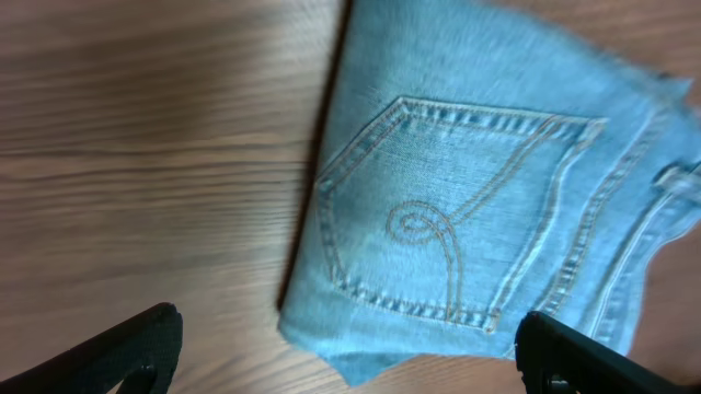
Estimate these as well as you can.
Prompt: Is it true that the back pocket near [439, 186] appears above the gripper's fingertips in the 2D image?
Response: Yes.

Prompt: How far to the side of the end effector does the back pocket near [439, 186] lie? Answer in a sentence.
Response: I'd say 0.046 metres to the right.

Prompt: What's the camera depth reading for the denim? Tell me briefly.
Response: Roughly 0.195 metres.

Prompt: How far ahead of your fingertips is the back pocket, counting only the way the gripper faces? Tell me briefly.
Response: 0.098 metres ahead.

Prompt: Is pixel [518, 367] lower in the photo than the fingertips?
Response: Yes.

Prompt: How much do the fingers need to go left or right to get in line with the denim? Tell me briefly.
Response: Approximately 0.086 metres to the right.

